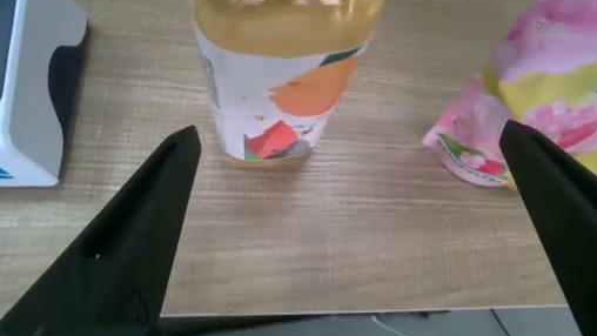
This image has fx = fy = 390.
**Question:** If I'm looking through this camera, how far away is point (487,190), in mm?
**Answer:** 258 millimetres from the camera.

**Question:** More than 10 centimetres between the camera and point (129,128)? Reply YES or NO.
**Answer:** YES

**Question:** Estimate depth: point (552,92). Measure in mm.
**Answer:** I'd estimate 170 millimetres.

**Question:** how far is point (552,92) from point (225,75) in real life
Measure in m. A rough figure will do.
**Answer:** About 0.15 metres apart.

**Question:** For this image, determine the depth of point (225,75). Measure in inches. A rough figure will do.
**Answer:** Maybe 5 inches.

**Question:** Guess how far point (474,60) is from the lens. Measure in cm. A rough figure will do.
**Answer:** Close to 29 centimetres.

